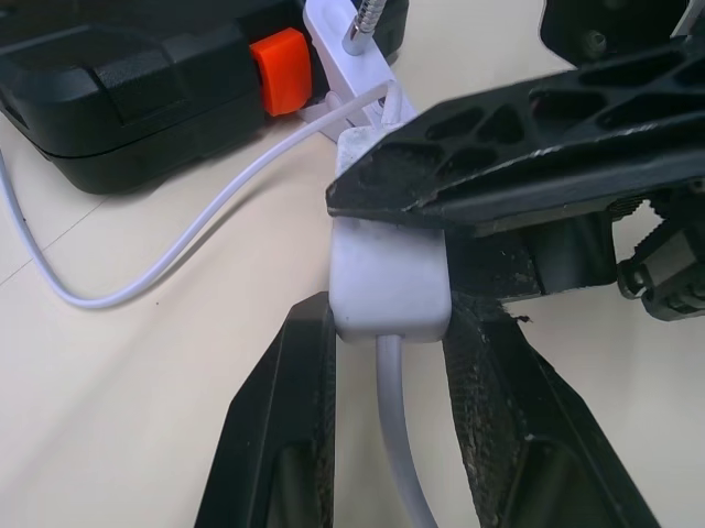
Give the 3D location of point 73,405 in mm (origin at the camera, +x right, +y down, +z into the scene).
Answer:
(-109, 55, 168)

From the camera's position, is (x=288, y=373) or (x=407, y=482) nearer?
(x=288, y=373)

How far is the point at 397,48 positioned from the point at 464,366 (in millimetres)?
260

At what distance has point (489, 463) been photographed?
0.220ft

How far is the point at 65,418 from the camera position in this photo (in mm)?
165

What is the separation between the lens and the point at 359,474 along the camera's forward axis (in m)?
0.136

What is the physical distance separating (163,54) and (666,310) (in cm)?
20.6

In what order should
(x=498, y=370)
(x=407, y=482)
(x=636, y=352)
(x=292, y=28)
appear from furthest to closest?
(x=292, y=28)
(x=636, y=352)
(x=407, y=482)
(x=498, y=370)

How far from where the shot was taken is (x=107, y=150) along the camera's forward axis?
19.5 centimetres

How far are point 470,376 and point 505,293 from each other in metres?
0.060

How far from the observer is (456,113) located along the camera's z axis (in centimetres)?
7.7

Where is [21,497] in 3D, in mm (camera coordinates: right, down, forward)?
(-115, 81, 149)

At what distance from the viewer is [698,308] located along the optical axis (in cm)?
10.7

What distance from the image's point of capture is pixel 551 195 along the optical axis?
0.068 m

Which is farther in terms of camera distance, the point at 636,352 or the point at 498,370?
the point at 636,352

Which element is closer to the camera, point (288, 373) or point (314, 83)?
point (288, 373)

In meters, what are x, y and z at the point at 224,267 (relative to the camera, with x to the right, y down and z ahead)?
(-0.061, 0.001, 0.206)

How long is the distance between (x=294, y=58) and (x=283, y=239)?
90mm

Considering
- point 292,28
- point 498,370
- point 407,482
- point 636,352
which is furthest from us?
point 292,28

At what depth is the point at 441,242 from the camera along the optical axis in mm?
82

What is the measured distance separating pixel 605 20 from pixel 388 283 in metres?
0.087

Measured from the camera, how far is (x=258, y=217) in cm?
22.4

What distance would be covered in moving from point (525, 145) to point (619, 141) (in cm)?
1.3
